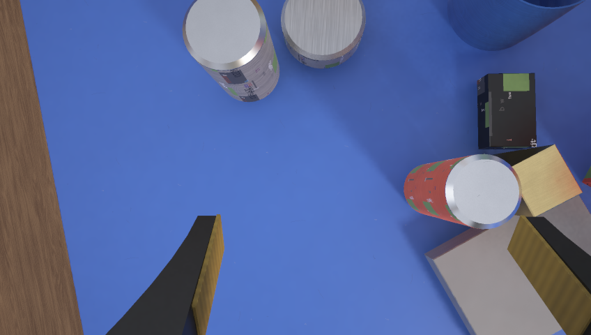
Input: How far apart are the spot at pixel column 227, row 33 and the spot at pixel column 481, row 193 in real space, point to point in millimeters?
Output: 219
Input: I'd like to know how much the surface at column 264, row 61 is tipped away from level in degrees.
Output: 90
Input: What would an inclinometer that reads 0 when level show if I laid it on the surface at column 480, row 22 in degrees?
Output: 89
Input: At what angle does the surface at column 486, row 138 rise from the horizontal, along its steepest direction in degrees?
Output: 88
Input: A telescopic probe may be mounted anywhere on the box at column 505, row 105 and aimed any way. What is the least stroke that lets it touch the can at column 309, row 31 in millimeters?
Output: 129
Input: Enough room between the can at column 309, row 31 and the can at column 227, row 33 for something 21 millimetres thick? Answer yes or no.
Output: No.
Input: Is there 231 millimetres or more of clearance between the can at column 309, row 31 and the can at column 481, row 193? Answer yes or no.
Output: No.
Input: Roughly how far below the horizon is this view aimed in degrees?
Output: 86
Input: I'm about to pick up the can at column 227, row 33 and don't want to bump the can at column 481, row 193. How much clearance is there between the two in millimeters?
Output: 168
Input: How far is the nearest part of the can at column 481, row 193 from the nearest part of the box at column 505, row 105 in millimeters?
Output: 40
